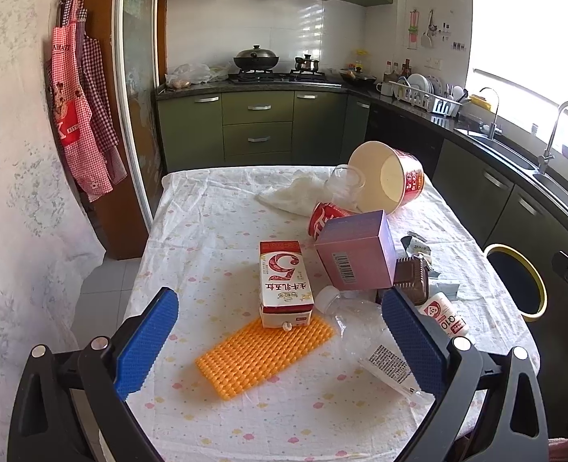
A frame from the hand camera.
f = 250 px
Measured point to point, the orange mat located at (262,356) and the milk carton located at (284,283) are 8 cm apart.
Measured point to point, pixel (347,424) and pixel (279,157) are 166 cm apart.
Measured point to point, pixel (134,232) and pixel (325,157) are 138 cm apart.
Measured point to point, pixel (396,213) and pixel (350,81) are 160 cm apart.
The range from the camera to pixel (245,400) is 20 cm.
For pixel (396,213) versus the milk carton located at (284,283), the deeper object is pixel (396,213).
